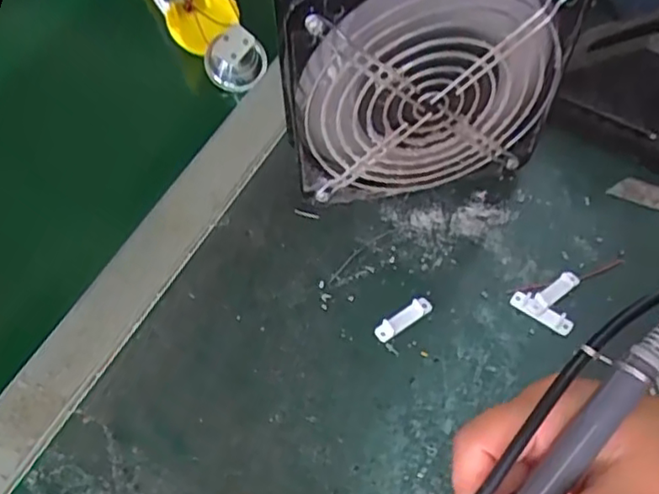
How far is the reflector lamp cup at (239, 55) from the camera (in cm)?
46.2
